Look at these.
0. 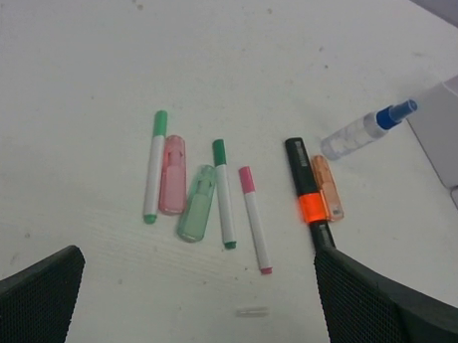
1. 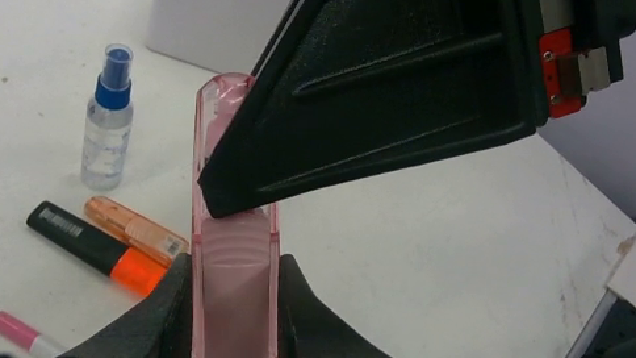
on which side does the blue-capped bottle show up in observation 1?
left
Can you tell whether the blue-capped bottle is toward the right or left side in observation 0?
right
